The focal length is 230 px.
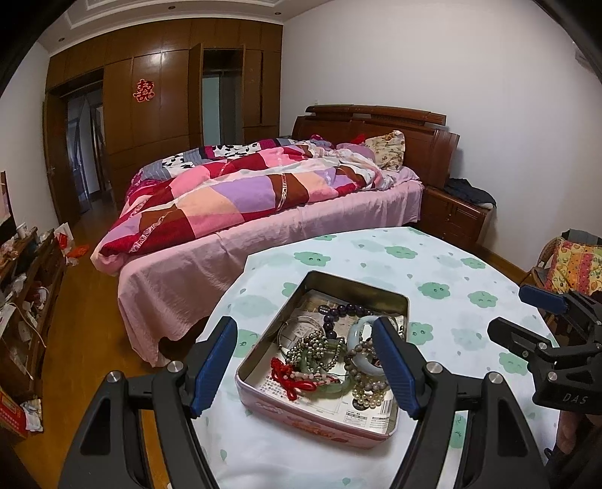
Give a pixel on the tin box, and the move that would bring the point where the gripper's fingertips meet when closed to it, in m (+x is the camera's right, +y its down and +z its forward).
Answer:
(391, 426), offset (0.078, 0.112, 0.023)

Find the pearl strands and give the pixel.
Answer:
(314, 348)

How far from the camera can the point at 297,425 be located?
0.571 feet

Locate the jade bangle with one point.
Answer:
(362, 331)

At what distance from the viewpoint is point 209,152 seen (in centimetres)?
177.8

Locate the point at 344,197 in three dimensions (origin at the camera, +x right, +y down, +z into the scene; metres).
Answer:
(0.219, -0.333, 1.202)

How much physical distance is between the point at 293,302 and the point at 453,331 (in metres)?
0.247

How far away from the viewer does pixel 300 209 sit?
1.033m

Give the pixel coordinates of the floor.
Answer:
[75, 338]

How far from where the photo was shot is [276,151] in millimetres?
1317

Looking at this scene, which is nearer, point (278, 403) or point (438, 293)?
point (278, 403)

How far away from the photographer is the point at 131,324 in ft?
2.084

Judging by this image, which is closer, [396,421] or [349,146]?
[396,421]

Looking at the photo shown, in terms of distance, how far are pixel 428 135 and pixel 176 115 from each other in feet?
9.635

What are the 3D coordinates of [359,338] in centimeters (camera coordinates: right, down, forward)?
(5.9, 8.5, 23.2)

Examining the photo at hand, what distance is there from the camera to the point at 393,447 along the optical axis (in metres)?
0.158

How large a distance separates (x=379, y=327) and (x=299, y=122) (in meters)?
3.100

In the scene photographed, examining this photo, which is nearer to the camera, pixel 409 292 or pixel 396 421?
pixel 396 421

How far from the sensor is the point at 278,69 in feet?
8.877

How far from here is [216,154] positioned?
71.10 inches

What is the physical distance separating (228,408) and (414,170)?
6.396 ft
